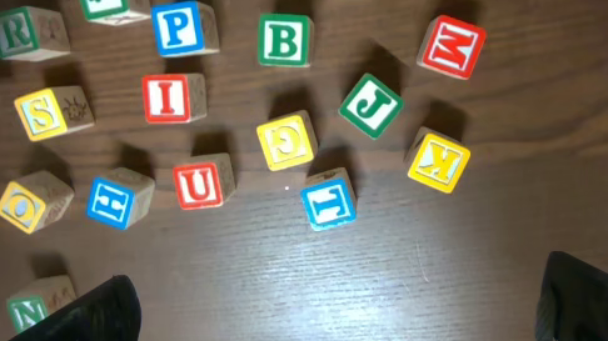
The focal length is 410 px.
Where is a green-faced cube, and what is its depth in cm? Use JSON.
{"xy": [370, 109], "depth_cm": 24.9}
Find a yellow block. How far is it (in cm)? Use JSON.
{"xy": [443, 156], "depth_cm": 25.0}
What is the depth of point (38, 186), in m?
0.289
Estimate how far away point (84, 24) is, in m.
0.285
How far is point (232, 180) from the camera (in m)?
0.292
